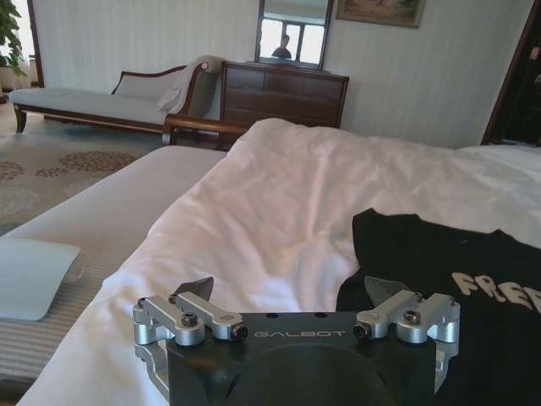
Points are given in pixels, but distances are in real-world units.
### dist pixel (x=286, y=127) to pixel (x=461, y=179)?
2.5 feet

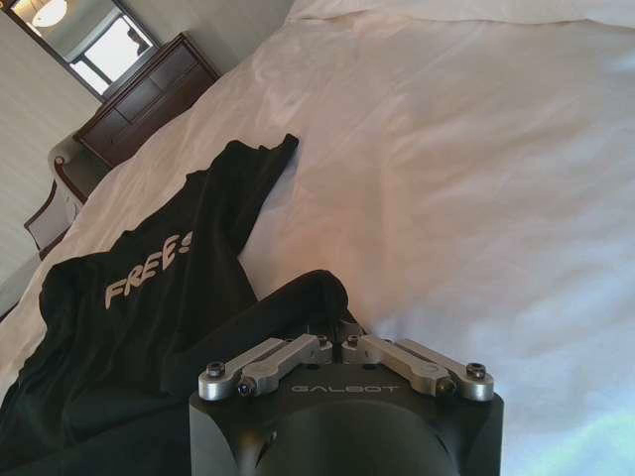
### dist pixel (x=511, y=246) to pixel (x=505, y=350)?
0.2 feet

